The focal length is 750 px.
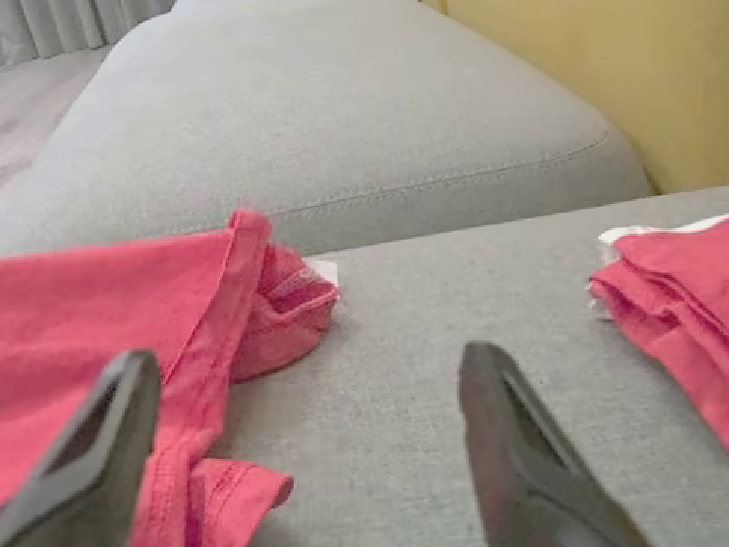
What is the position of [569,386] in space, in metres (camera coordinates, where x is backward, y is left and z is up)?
(-0.261, -0.070, -0.039)

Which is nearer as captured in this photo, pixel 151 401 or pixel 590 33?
pixel 151 401

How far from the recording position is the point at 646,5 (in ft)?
2.014

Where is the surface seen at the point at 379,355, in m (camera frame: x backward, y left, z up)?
(-0.292, -0.006, -0.033)

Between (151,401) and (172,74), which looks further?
(172,74)

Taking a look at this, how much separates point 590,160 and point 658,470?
413 mm

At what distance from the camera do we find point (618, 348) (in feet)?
0.912

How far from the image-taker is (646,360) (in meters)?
0.269

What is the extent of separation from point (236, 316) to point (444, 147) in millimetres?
365

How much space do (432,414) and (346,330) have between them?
7.0 cm

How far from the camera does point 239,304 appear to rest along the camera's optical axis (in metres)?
0.261

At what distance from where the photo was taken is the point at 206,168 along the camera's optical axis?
1.976ft

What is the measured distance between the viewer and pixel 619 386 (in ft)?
0.846

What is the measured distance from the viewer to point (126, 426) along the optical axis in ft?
0.285

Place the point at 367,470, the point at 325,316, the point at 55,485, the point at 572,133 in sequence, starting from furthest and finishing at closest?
the point at 572,133 → the point at 325,316 → the point at 367,470 → the point at 55,485

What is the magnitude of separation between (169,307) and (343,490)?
8.9 centimetres

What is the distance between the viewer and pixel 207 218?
55.9 centimetres

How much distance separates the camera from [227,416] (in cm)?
26.7

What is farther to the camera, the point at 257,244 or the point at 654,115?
the point at 654,115

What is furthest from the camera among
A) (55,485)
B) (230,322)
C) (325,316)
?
(325,316)

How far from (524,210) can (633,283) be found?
12.48 inches

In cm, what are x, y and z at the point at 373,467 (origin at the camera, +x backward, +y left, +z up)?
(-23.4, -0.3, -6.2)

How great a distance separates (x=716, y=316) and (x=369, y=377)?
0.383 feet
